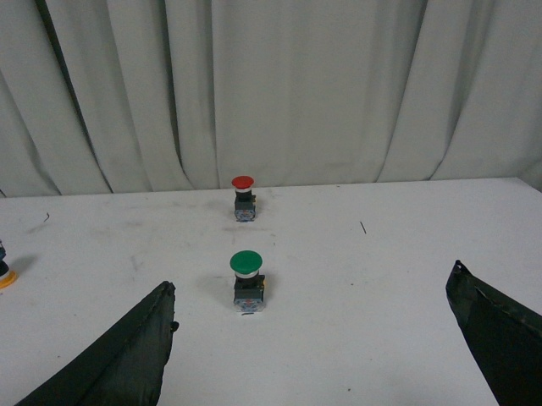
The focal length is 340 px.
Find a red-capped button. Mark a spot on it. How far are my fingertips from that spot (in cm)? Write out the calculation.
Where the fingertips would meet: pixel (297, 282), depth: about 10.0 cm
Red-capped button: pixel (241, 182), depth: about 57.3 cm
Ahead = object depth - fingertip depth = 57.3 - 10.0 = 47.3 cm
Right of the fingertips: about -5.8 cm
Down from the fingertips: about -6.5 cm
Total distance = sqrt(ahead^2 + right^2 + down^2) = sqrt(47.3^2 + (-5.8)^2 + (-6.5)^2) = 48.1 cm
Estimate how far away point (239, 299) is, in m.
0.406
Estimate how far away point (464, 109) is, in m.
0.607
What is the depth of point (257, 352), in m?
0.376
